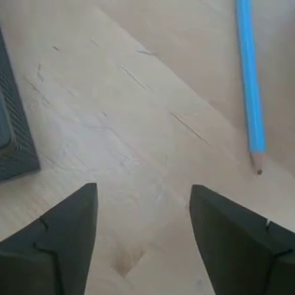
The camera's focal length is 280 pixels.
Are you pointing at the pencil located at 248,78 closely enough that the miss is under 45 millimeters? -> nope
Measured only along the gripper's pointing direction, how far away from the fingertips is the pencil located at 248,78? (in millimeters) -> 68
